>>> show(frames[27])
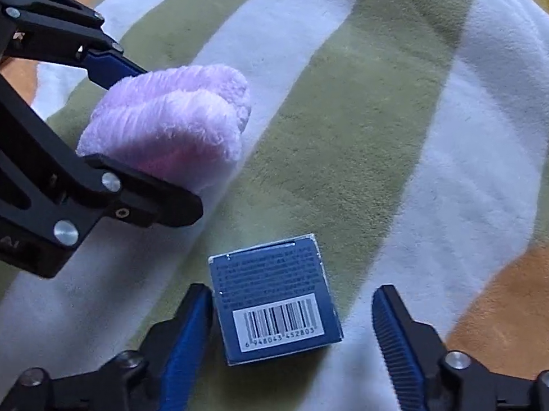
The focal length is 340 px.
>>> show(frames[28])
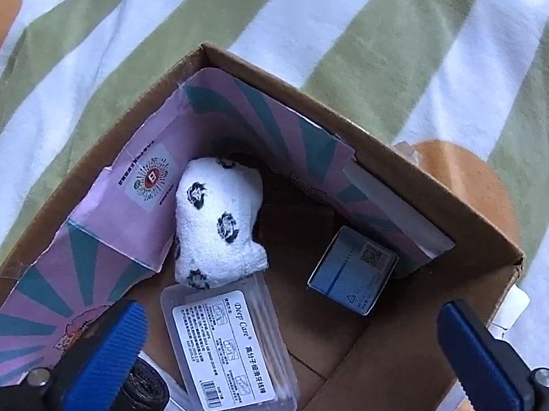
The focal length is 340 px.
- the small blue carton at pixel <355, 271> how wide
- Around 3.5 cm, I'd say.
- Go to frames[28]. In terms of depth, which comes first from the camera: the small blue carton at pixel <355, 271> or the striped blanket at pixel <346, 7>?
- The small blue carton is the nearer one.
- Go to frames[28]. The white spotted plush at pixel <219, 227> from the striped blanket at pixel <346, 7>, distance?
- I get 19.2 cm.
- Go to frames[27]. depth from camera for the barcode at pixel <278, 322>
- Approximately 10.3 cm.
